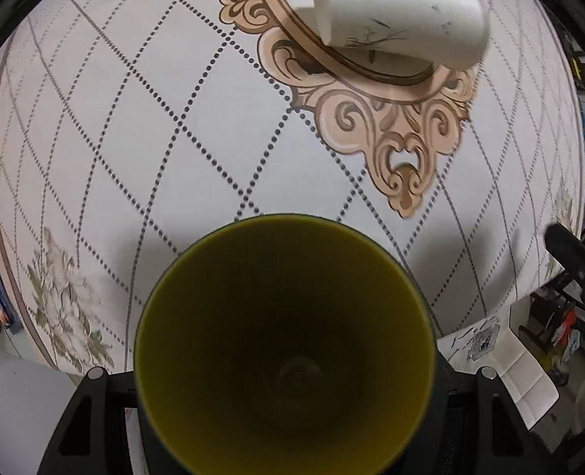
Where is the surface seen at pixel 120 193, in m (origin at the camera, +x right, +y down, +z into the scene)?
(-0.107, -0.029, 0.123)

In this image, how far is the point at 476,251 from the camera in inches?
6.25

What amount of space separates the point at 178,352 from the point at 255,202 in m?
0.090

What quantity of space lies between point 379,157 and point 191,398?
14.9 centimetres

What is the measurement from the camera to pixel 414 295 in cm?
5.3

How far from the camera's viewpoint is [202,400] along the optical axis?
6.7 centimetres

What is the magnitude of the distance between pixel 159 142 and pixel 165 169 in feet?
0.056

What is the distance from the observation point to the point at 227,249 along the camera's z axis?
0.065m

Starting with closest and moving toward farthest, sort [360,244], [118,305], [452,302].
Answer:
[360,244] → [118,305] → [452,302]

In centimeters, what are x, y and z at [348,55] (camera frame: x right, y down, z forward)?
(3.3, -10.9, 11.3)

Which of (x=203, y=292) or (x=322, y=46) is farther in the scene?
(x=322, y=46)

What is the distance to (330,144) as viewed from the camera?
12.8cm

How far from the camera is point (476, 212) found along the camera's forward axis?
14.9cm

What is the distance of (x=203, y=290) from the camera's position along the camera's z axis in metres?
0.068

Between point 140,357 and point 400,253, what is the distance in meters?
0.153

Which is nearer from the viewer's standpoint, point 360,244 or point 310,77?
point 360,244

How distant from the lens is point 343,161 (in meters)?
0.132

